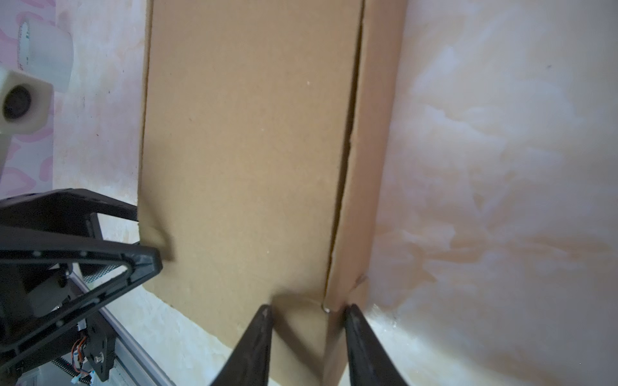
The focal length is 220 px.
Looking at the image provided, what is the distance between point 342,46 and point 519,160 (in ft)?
0.282

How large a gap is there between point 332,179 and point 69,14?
576mm

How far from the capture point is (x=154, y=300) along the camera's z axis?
0.245 metres

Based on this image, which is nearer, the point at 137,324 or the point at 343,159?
the point at 343,159

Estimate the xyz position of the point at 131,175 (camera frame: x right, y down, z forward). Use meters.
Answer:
(-0.219, -0.021, 0.268)

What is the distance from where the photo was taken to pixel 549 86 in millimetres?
86

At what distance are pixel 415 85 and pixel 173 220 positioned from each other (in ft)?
0.500

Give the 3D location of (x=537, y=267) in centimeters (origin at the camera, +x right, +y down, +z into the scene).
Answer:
(9.5, 2.8, 8.9)

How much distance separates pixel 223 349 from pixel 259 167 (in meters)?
0.173

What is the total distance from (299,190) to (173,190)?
0.088 m

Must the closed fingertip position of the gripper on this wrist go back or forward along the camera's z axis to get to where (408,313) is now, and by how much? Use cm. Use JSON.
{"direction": "forward", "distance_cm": 1.9}

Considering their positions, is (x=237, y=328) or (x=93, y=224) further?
(x=93, y=224)

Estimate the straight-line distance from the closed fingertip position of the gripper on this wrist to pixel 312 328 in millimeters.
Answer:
8

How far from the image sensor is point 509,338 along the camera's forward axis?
0.094 m

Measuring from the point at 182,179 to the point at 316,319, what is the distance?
10.0cm

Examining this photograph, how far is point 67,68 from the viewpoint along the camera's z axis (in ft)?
1.196

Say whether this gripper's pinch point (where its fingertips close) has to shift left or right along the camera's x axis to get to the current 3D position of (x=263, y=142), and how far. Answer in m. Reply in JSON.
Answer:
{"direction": "left", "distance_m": 0.018}

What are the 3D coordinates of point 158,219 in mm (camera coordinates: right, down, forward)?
(-95, 15, 138)

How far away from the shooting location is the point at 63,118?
39.6cm

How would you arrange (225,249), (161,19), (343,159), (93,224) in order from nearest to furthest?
(343,159), (225,249), (161,19), (93,224)

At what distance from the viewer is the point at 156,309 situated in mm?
243

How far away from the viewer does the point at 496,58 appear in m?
0.093

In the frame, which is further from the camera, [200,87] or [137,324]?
[137,324]

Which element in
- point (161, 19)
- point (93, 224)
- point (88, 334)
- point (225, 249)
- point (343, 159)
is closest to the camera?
point (343, 159)

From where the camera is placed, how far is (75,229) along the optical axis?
15.9cm

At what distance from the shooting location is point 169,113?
12.8cm

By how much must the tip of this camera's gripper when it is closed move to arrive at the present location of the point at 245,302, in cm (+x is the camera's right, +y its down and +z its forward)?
(-2.9, -0.1, 1.0)
